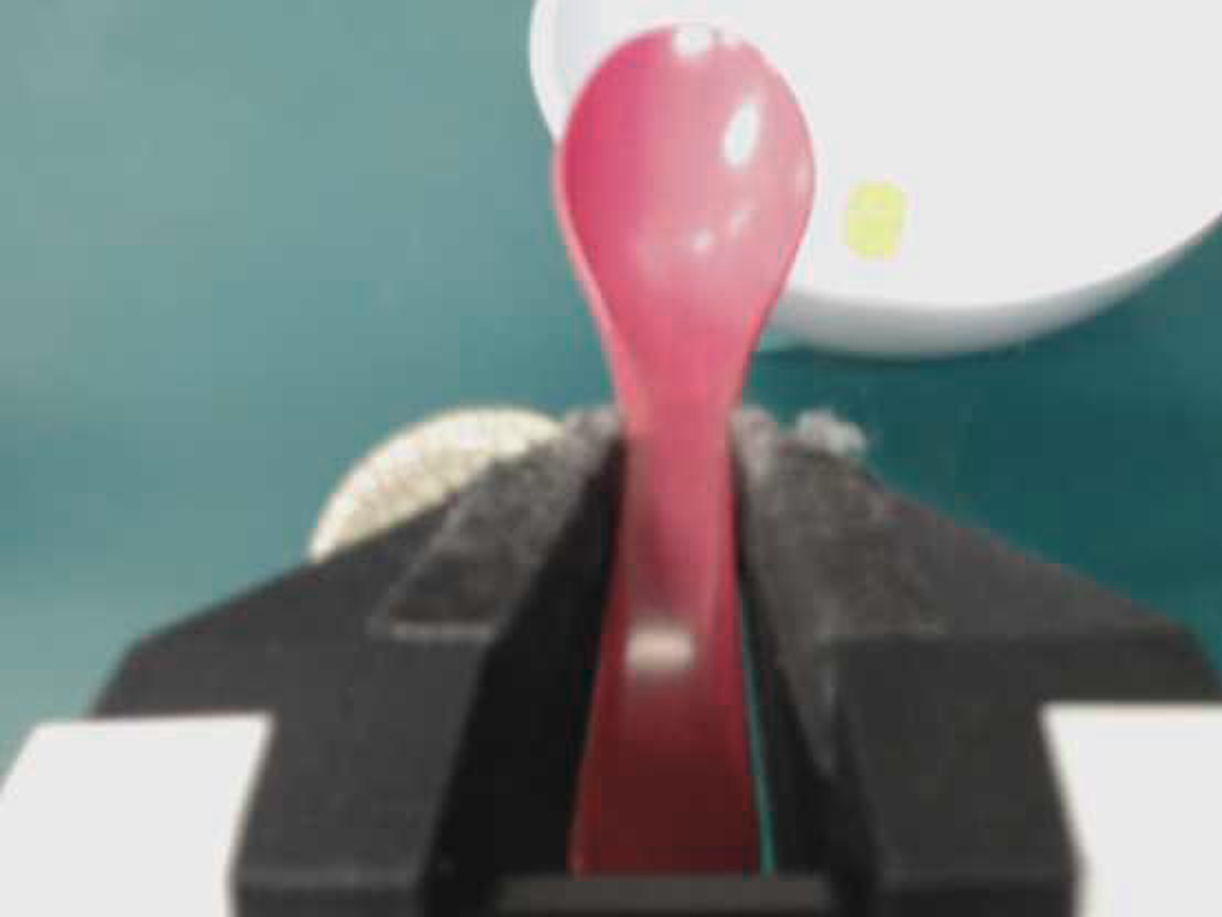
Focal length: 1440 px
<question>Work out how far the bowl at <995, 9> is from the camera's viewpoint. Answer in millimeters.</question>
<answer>Estimated at 352 millimeters.</answer>
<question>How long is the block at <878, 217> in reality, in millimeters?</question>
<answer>Looks like 18 millimeters.</answer>
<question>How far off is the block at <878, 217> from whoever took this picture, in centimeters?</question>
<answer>I'd estimate 31.3 centimeters.</answer>
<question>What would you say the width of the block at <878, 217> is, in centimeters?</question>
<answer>About 1.2 centimeters across.</answer>
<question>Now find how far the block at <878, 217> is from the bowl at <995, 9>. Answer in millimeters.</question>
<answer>That's roughly 77 millimeters.</answer>
